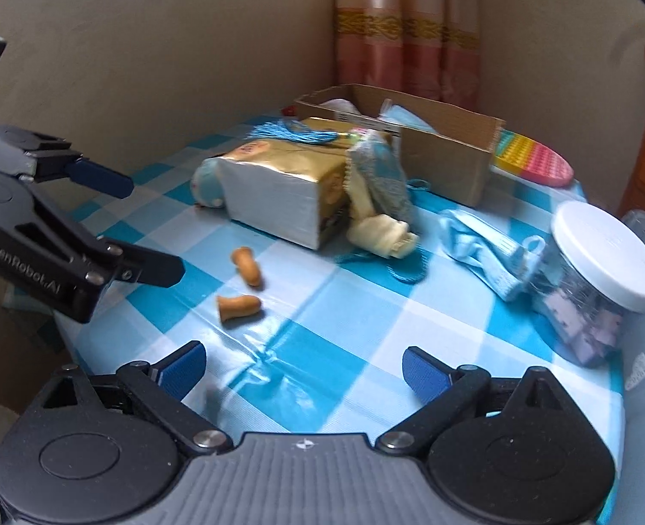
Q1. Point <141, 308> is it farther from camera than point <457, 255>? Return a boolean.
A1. false

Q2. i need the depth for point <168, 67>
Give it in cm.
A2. 34.4

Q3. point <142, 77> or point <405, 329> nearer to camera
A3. point <405, 329>

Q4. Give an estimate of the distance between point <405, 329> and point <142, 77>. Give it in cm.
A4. 42.5

